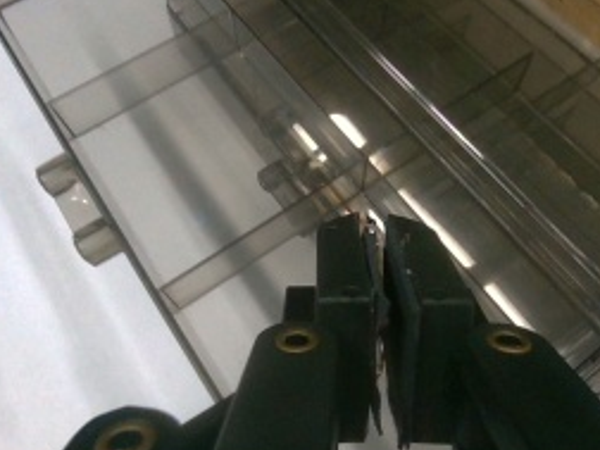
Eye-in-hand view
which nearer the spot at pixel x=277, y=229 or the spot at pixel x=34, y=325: the spot at pixel x=277, y=229
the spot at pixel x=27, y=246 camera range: 22.9 cm
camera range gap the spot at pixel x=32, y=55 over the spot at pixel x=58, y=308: 6.4 cm
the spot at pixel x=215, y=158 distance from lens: 25.0 cm
